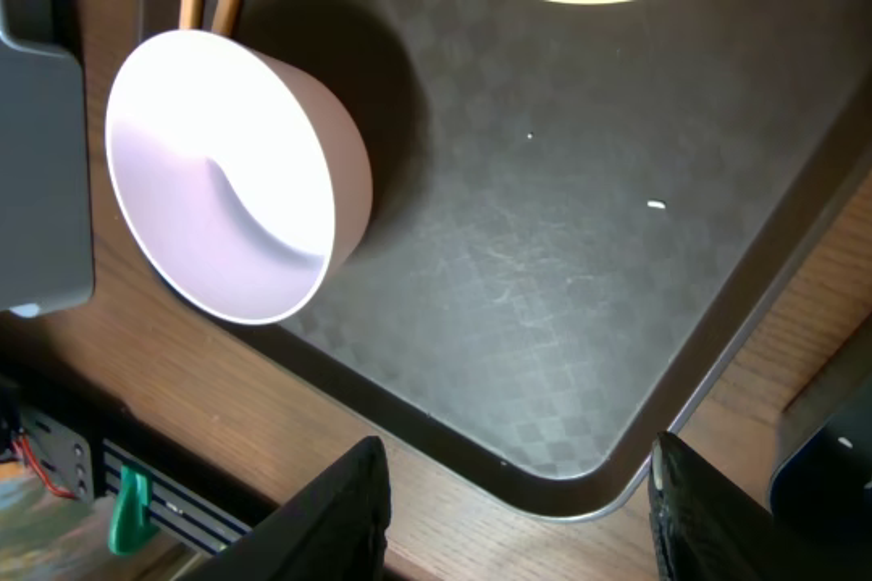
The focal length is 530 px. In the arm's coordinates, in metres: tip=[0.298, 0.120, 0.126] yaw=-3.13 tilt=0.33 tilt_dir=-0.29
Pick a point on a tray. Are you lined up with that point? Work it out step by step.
Tray: pixel (627, 147)
Spot straight below the gripper: (614, 270)
Error right in the image ≈ 0.002 m
Error up in the image ≈ 0.049 m
Image right, in the arm's axes = (cos(yaw), sin(yaw)) = (cos(-3.13), sin(-3.13)) = (-1.000, -0.012)
Image up, in the arm's axes = (-sin(yaw), cos(yaw)) = (0.012, -1.000)
Move = error right × image right + error up × image up = 0.002 × (-1.000, -0.012) + 0.049 × (0.012, -1.000) = (-0.001, -0.049) m
Target = tip + move = (0.298, 0.120) + (-0.001, -0.049) = (0.297, 0.071) m
Distance to move = √((-0.001)² + (-0.049)²) = 0.049 m
Lined up (within 0.02 m)? 0.049 ≥ 0.02, so no
